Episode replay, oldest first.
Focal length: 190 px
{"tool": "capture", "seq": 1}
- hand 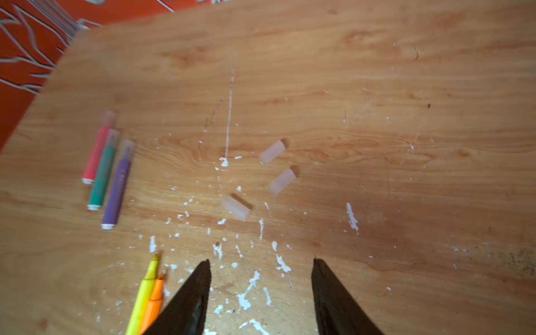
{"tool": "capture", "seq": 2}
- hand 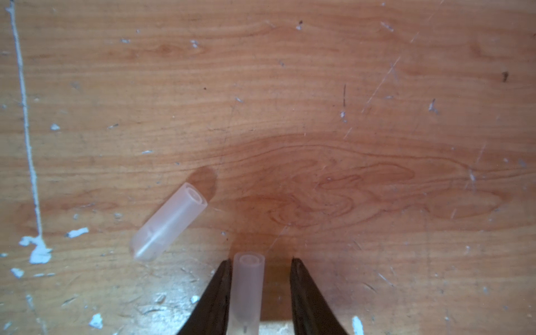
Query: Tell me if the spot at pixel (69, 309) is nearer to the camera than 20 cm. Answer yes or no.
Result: yes
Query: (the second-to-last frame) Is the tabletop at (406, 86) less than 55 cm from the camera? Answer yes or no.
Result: yes
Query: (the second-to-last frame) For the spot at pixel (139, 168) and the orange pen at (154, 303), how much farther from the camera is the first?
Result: The spot at pixel (139, 168) is more remote from the camera than the orange pen at (154, 303) by 9.2 cm.
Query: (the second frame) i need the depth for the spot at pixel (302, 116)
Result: The spot at pixel (302, 116) has a depth from the camera of 10.3 cm.
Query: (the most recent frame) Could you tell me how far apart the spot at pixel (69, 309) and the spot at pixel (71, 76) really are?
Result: The direct distance between the spot at pixel (69, 309) and the spot at pixel (71, 76) works out to 11.4 cm.
